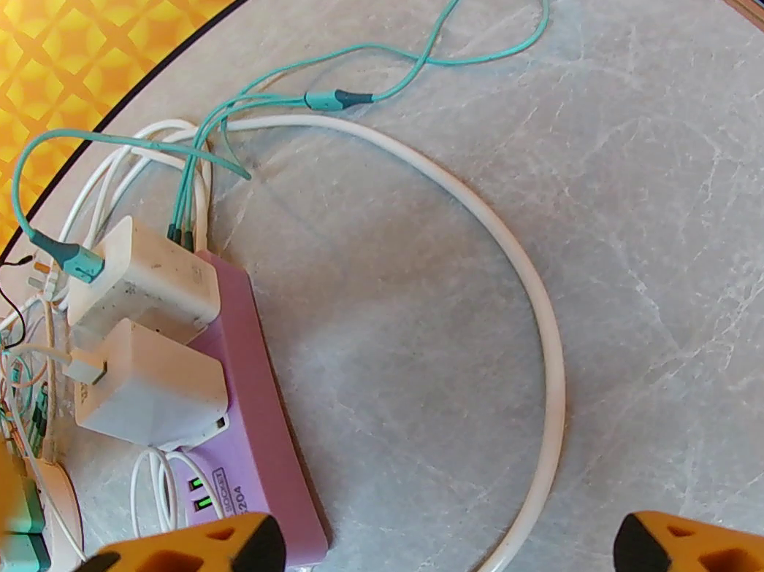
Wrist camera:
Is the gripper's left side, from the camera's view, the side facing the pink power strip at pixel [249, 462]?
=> Yes
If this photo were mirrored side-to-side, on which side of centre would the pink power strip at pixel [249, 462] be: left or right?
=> Right
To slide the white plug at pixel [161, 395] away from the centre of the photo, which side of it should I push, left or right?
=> Right
